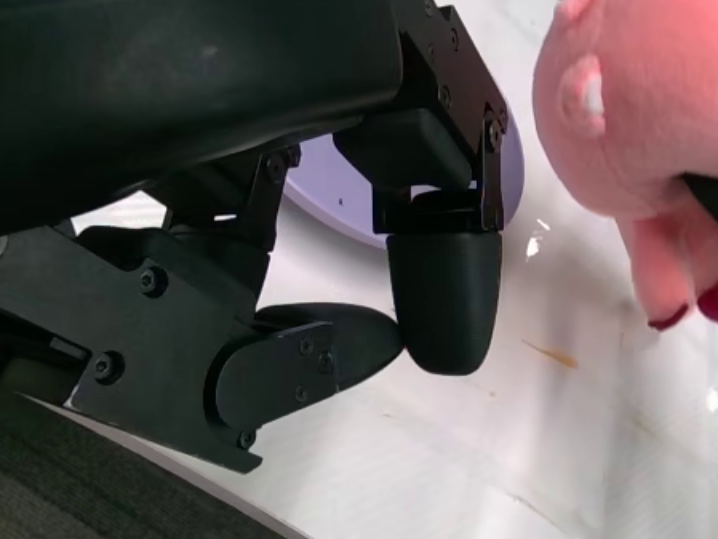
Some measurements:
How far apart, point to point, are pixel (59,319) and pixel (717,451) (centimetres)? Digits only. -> 44.5
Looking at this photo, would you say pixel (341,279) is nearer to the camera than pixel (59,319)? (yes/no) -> No
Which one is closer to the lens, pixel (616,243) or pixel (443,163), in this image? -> pixel (443,163)
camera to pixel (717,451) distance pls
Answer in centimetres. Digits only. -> 40.7
